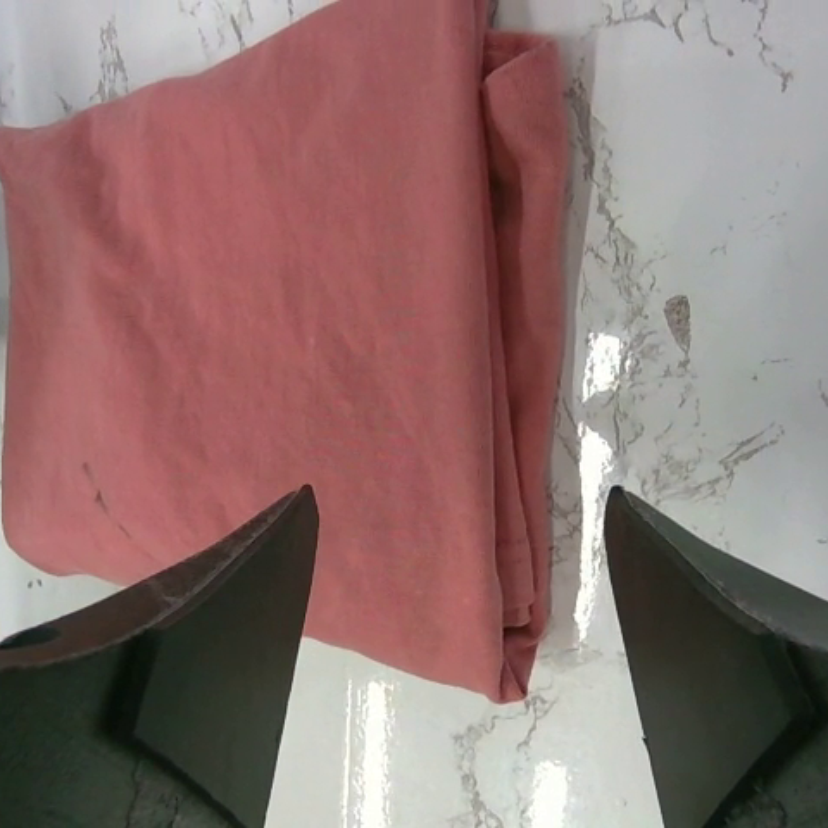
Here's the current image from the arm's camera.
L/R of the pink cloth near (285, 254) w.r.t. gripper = left
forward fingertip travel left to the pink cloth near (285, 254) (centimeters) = 10
